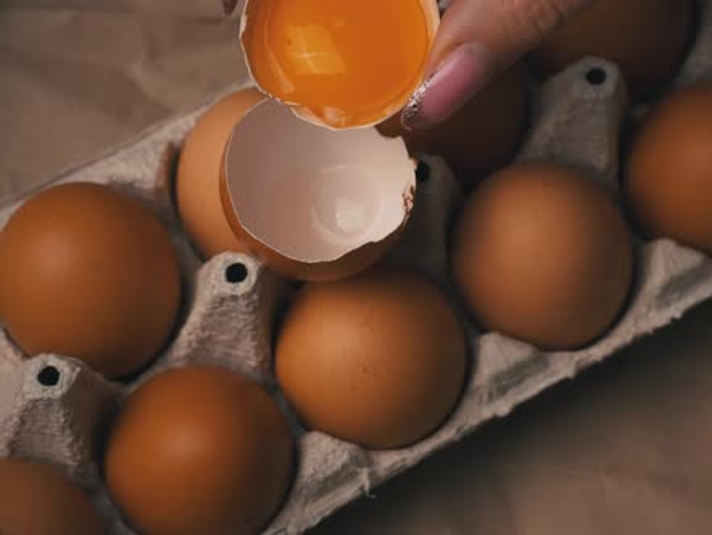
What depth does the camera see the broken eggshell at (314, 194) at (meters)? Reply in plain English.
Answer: The broken eggshell at (314, 194) appears at a camera distance of 0.373m.
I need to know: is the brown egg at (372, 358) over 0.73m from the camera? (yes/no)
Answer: No.
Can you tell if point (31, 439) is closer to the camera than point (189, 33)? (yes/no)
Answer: Yes.
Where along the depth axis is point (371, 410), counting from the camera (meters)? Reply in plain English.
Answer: From the viewpoint of this photo, point (371, 410) is 0.352m away.
